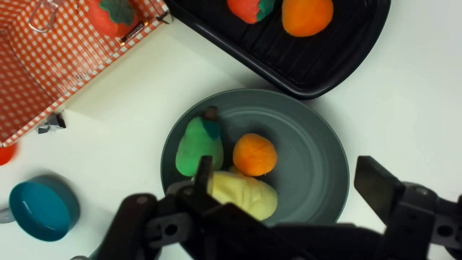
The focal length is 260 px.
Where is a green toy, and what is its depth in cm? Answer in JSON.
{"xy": [201, 143], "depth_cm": 31.9}
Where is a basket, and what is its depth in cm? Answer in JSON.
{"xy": [52, 60], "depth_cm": 36.7}
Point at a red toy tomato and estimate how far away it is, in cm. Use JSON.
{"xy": [113, 18], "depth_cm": 29.7}
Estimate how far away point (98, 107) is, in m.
0.386
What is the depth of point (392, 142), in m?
0.340
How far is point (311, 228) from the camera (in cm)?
9.5
